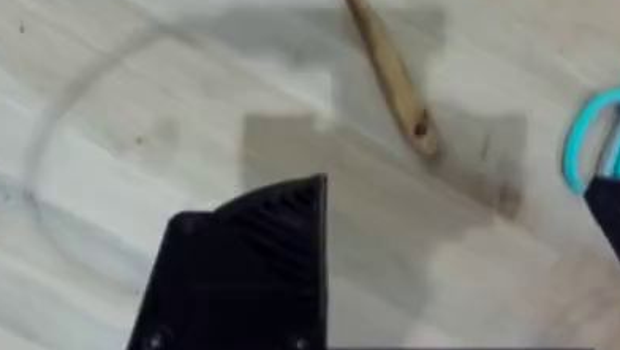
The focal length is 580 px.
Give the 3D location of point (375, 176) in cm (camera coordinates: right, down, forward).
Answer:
(4.5, 0.1, 38.8)

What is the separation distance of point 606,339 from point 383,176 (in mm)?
203

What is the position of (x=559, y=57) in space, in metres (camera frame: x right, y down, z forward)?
(0.169, -0.079, 0.381)

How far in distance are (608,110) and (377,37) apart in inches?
6.60

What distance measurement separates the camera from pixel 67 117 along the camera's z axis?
37.3 centimetres

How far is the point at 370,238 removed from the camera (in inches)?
15.53

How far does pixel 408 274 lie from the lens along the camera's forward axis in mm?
399

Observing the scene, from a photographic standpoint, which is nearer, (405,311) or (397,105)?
(397,105)

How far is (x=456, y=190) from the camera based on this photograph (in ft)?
1.28

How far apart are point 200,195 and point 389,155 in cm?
12.9

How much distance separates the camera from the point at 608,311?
41.0cm

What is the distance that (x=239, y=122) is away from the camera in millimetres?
378

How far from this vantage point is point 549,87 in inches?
15.10

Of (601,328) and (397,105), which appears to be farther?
(601,328)

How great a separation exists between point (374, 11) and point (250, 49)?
8.4cm

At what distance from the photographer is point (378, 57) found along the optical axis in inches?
14.49

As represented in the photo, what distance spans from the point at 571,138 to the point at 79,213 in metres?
0.33

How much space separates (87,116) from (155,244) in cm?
9.4

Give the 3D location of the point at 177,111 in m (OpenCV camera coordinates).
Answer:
(-0.085, -0.041, 0.376)

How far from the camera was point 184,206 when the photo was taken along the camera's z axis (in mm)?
386

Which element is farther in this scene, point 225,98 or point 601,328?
point 601,328
